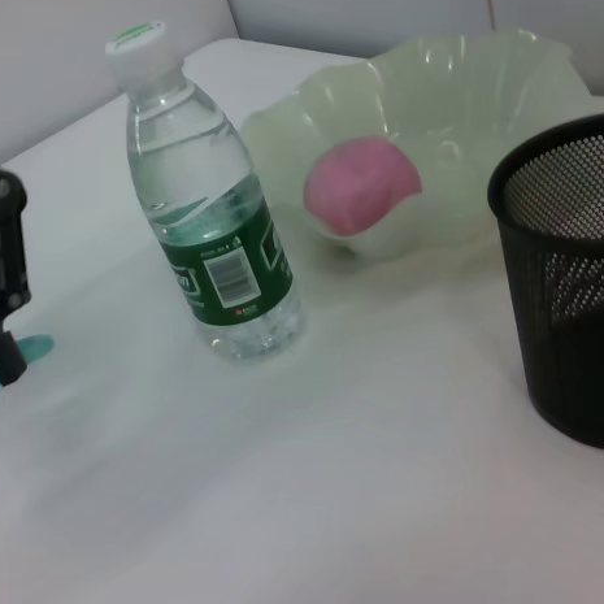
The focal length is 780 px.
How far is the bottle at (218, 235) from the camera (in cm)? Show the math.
True size ≈ 17.7 cm
Opposite edges: (128, 31), (270, 351)
Size in the image = √((270 - 128)² + (351 - 31)²) = 350 px
Depth = focal length × true size / size in the image = 780 × 17.7 / 350 = 39.4 cm
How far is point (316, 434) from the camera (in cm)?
36.8
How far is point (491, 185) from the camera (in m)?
0.29
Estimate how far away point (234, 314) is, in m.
0.41
